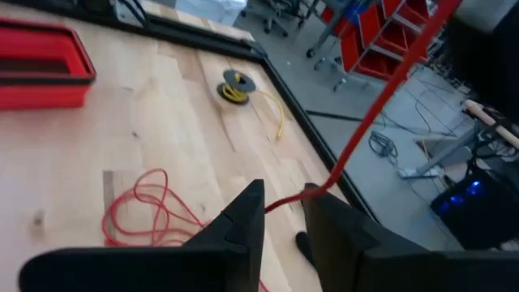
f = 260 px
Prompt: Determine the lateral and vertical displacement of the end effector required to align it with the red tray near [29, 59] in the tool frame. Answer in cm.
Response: Aligning the claw with the red tray near [29, 59] in the gripper frame takes 30.9 centimetres left and 4.4 centimetres up.

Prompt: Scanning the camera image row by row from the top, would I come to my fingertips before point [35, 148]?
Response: No.

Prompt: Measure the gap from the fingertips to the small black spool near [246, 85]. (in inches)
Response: Around 16.2 inches to the small black spool near [246, 85].

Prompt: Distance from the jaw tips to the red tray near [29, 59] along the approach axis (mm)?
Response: Estimated 258 millimetres.

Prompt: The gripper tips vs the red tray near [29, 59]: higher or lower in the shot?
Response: In the shot, the gripper tips appear lower than the red tray near [29, 59].

